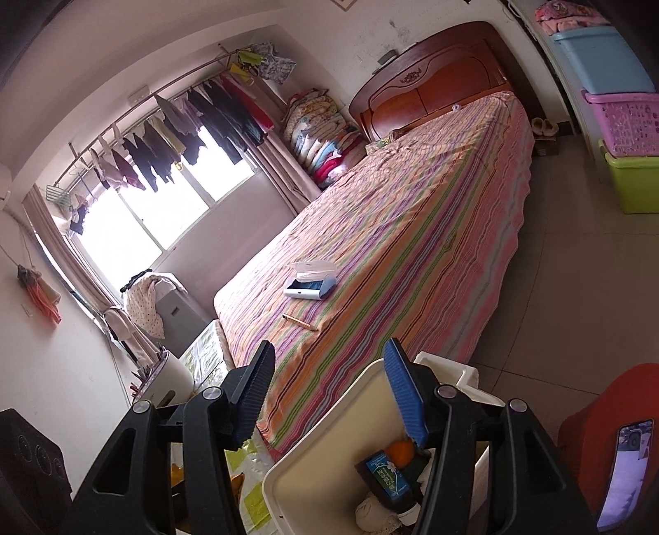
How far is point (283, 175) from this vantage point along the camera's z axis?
8.993ft

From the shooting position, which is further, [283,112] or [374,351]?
[283,112]

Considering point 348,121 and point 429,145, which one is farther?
point 348,121

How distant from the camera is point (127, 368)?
1224 millimetres

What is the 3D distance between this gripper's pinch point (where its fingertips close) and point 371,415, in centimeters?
18.9

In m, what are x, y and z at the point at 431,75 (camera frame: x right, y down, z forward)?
(0.769, -1.550, 1.336)

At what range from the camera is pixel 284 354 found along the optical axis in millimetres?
419

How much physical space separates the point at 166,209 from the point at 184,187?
334 millimetres

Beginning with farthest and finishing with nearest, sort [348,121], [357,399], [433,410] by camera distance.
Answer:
[348,121] > [357,399] > [433,410]

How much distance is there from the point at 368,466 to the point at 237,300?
35.22 inches

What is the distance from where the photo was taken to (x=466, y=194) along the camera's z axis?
567 mm

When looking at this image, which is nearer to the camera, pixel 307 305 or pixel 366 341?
pixel 366 341

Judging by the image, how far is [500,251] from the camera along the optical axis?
63.1 centimetres

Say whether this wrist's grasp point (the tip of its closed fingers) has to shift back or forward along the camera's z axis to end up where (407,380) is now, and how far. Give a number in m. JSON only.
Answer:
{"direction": "back", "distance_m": 0.046}

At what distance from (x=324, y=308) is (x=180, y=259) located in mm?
2596

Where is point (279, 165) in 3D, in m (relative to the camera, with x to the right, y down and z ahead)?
(-0.584, -1.333, 2.687)

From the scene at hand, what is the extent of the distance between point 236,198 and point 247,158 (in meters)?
0.53

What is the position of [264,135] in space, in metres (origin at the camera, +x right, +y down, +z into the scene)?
(-0.686, -1.524, 2.290)

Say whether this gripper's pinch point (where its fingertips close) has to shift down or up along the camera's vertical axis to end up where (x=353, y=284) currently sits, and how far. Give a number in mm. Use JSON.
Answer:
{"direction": "up", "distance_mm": 29}

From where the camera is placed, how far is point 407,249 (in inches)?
18.90

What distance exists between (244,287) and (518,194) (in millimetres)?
1213

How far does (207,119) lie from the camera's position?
193.4cm

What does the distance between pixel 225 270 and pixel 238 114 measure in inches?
67.83

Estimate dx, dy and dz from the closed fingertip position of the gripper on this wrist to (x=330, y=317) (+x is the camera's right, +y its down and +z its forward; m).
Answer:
(0.001, 0.026, 0.294)

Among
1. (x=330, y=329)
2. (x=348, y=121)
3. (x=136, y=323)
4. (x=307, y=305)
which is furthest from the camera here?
(x=348, y=121)

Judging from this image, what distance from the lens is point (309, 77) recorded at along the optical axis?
2.15m

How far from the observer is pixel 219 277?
267.5 cm
